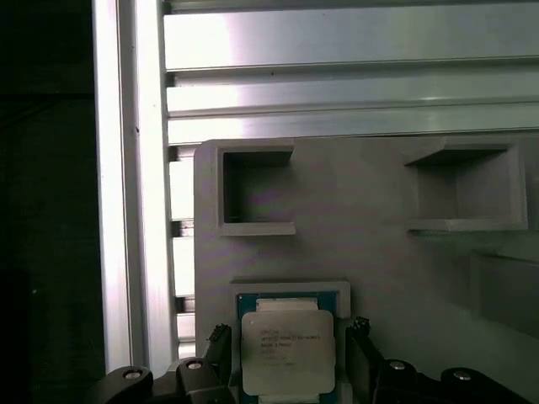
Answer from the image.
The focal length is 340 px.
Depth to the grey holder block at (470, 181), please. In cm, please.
15.9cm
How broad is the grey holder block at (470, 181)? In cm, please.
4.7cm
